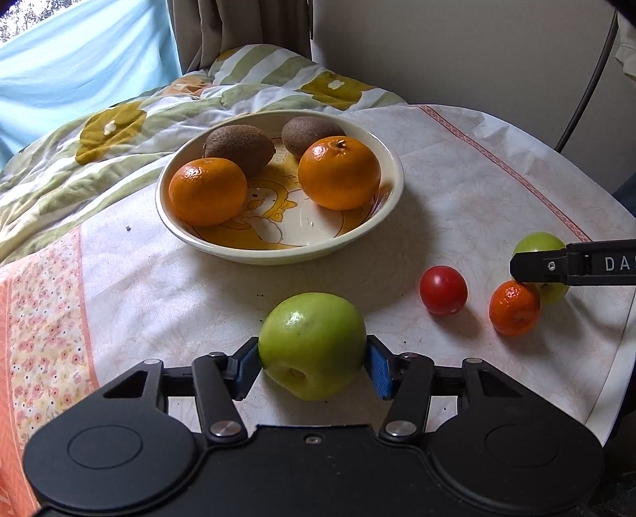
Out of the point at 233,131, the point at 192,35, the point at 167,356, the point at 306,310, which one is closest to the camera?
the point at 306,310

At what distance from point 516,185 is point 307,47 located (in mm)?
1309

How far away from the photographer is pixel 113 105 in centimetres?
88.1

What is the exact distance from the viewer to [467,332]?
0.586 ft

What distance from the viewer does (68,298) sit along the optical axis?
7.41 inches

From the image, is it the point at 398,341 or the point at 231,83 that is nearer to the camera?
the point at 398,341

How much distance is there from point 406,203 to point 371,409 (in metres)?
0.176

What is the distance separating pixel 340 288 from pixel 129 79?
4.761ft

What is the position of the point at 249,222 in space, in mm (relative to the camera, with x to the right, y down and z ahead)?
(-50, -42, 224)

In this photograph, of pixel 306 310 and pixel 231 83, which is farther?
pixel 231 83

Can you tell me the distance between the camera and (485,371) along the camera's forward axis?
0.284ft

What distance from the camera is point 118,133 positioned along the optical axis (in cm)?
63.6

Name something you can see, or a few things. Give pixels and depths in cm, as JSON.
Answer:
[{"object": "tabletop", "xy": [456, 191], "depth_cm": 26.2}]

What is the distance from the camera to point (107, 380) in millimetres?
154

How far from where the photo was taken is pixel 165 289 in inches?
7.71

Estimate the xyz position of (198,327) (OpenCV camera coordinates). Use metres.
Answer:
(-0.074, 0.033, 0.180)

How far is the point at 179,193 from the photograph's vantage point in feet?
0.612

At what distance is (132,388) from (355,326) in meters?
0.094
